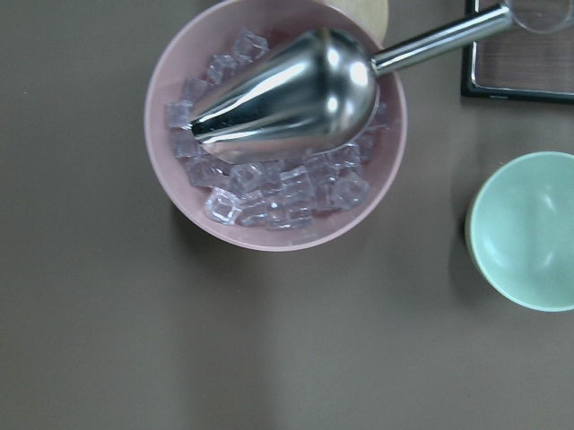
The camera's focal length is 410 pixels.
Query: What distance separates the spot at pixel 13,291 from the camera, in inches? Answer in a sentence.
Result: The distance from the camera to the spot at pixel 13,291 is 16.1in.
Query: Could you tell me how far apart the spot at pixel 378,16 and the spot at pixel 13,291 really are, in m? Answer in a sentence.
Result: The actual distance between the spot at pixel 378,16 and the spot at pixel 13,291 is close to 0.450m.
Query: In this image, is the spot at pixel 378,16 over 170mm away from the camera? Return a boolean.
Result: true
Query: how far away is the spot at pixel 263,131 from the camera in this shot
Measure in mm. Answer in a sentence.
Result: Measured from the camera, the spot at pixel 263,131 is 315mm away.
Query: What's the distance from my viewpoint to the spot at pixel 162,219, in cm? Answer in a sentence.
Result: In this image, the depth of the spot at pixel 162,219 is roughly 40.9cm.
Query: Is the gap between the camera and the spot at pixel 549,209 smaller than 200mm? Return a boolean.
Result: false
